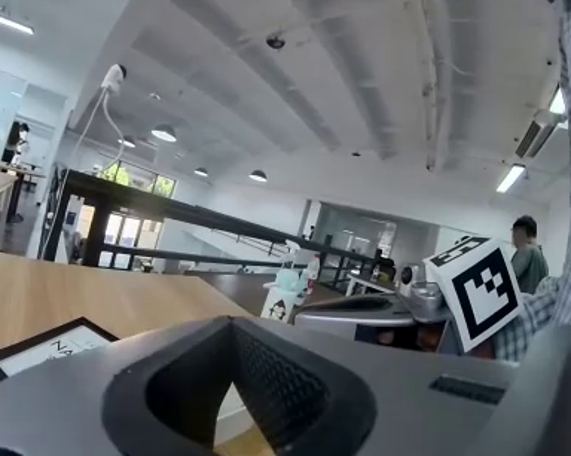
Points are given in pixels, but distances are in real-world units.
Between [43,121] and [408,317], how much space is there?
5946 millimetres

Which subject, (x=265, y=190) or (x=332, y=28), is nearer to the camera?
(x=332, y=28)

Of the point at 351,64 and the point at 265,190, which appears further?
the point at 265,190

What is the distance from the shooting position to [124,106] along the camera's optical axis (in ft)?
14.096

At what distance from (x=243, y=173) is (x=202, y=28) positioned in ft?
12.314

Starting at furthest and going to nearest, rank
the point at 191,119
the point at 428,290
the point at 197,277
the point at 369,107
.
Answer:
the point at 191,119
the point at 369,107
the point at 197,277
the point at 428,290

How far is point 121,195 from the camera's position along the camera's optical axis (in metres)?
0.647

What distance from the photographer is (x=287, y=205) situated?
5.621 metres

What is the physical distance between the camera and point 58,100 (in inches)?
105.54

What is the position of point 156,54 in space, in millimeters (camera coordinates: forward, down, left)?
(2788, -3042, 2097)

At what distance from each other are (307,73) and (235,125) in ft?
7.924

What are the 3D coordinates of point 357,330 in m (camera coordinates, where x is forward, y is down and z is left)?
(0.174, 0.081, -0.059)

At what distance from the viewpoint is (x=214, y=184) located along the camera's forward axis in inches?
223.29

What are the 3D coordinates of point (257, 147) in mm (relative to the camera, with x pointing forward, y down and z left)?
(5868, -2200, 703)

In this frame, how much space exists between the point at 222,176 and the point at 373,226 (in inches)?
160.32

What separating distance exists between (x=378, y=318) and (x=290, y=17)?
11.011 ft

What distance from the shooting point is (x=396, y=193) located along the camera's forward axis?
5061 mm

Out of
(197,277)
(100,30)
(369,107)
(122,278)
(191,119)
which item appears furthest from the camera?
(191,119)

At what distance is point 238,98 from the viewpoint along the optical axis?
4030mm

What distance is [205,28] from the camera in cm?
231.4

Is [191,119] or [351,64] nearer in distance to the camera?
[351,64]

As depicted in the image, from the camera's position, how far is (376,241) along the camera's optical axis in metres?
5.421

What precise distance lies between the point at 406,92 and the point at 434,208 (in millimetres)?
2725
